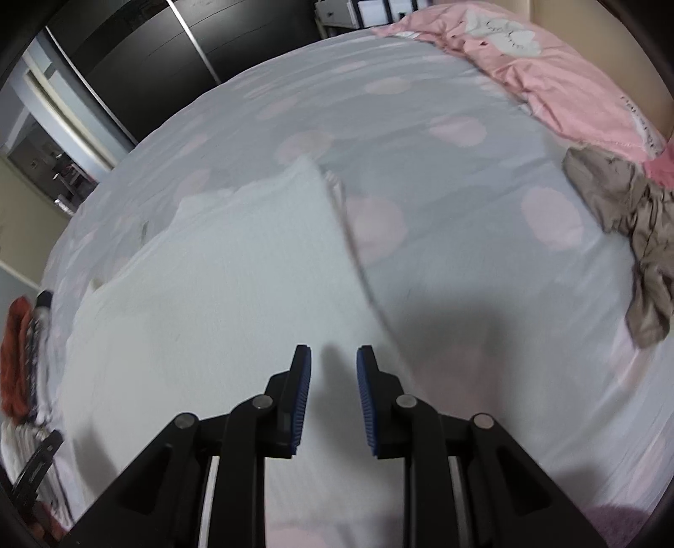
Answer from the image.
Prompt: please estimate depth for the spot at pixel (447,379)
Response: That's 15.2 cm.

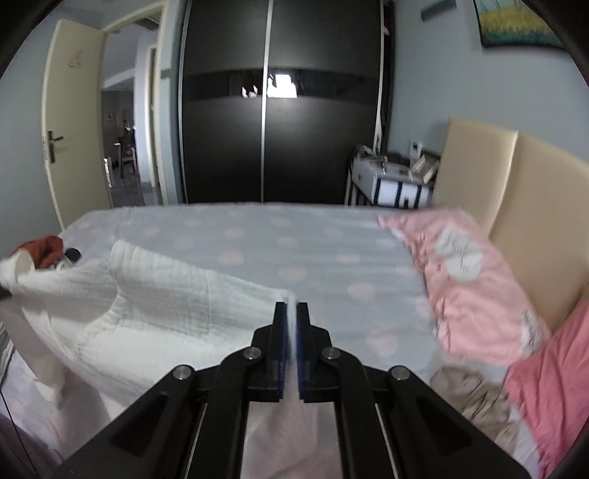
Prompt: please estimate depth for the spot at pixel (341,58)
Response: That's 118.9 cm.

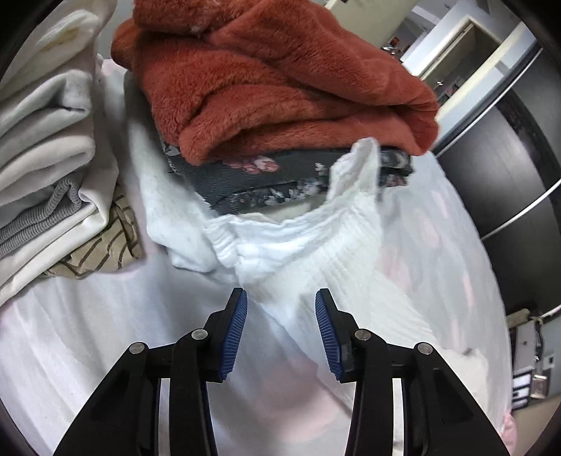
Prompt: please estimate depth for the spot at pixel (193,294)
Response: That's 11.0 cm.

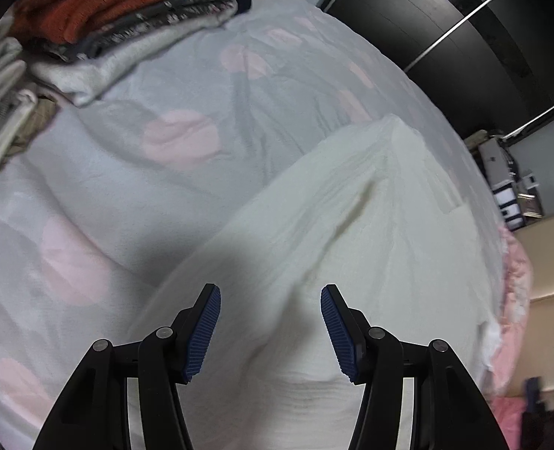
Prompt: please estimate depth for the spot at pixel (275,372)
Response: That's 15.8 cm.

